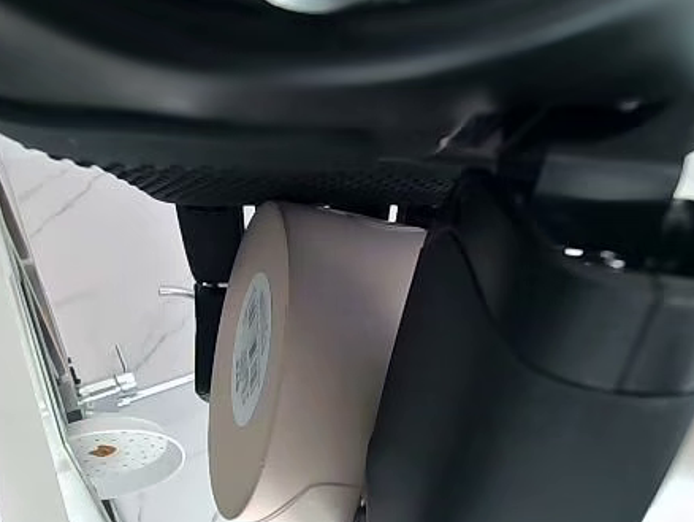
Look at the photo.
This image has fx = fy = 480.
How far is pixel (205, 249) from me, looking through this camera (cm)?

roughly 12.9 centimetres

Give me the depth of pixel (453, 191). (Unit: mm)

roughly 66 millimetres

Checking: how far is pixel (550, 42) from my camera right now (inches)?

roughly 2.1 inches

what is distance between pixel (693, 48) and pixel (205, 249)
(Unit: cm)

roughly 10.8 centimetres

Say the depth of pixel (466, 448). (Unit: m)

roughly 0.061 metres

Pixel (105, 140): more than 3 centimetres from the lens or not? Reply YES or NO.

YES

